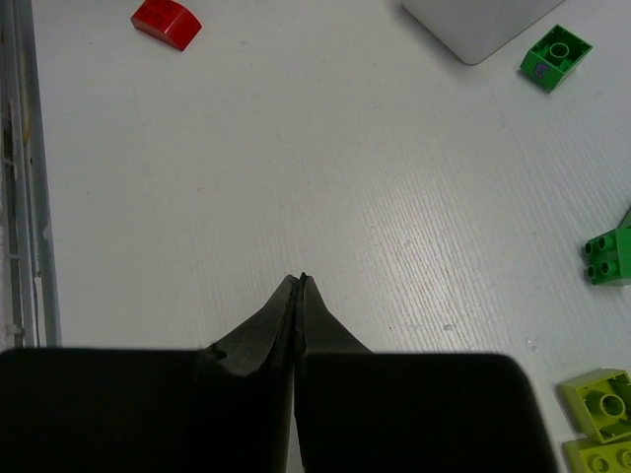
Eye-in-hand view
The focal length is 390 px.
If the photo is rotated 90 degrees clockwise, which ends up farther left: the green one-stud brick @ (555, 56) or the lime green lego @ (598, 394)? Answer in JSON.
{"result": "the lime green lego"}
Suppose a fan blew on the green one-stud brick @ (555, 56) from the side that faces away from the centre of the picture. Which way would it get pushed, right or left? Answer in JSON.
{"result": "left"}
